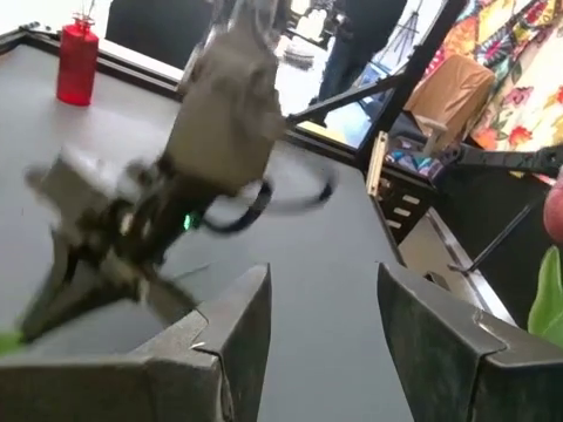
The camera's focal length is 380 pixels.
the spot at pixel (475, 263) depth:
271cm
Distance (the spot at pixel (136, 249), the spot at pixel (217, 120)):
11cm
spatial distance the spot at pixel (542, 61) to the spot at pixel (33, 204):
288cm
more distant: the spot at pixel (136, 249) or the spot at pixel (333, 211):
The spot at pixel (333, 211)
